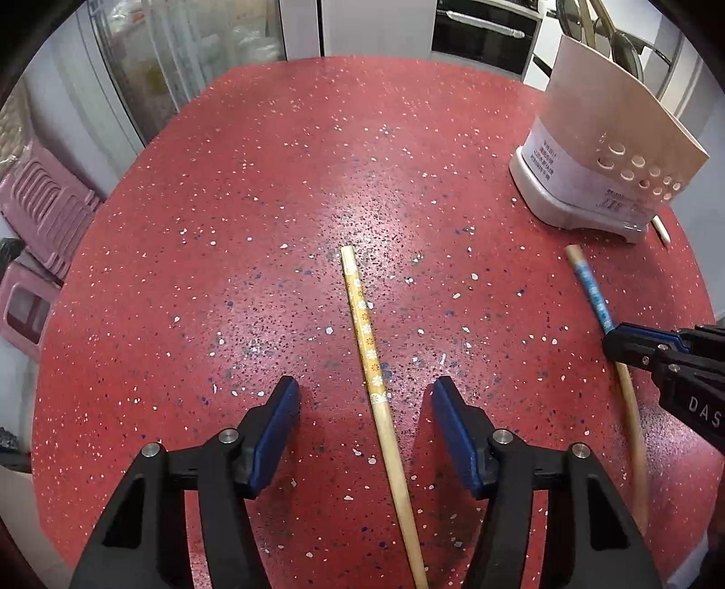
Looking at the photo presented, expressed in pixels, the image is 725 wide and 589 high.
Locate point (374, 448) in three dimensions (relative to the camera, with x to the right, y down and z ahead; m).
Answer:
(0.004, 0.062, 0.113)

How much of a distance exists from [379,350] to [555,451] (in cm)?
8.9

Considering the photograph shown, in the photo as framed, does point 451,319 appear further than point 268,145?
No

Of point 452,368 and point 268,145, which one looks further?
point 268,145

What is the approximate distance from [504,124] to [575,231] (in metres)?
0.155

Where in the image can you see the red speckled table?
(218, 218)

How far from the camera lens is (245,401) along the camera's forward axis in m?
0.121

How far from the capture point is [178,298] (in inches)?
5.62

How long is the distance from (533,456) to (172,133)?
0.430m

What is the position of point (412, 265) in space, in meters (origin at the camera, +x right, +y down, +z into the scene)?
(0.026, -0.024, 0.150)

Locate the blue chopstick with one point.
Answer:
(589, 288)

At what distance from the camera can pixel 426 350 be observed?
131 mm

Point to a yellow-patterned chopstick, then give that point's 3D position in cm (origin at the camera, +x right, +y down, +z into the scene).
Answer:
(368, 349), at (0.1, 1.8, 12.7)

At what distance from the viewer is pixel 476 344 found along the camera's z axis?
13.2cm

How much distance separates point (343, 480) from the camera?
107mm

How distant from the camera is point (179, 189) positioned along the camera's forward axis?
184 millimetres

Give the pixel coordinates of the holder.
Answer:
[598, 159]

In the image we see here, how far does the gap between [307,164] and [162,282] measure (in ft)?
0.439

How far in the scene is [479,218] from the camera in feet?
0.543

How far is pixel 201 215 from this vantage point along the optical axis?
16.9cm

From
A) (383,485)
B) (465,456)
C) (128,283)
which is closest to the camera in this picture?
(465,456)
